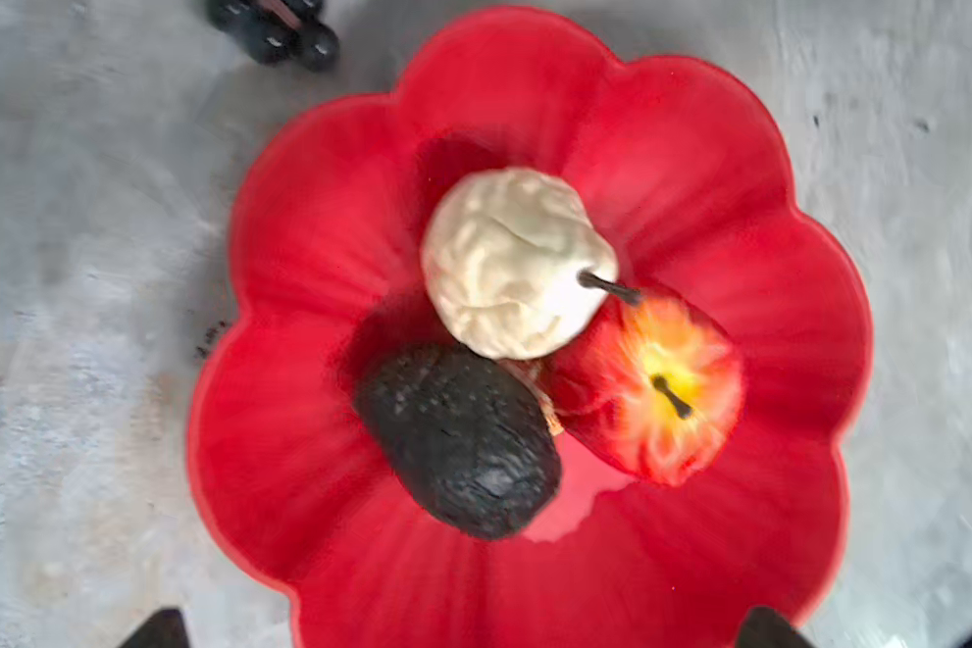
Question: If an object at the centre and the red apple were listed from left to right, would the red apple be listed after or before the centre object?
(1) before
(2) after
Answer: 2

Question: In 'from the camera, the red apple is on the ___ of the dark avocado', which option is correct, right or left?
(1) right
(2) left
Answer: 1

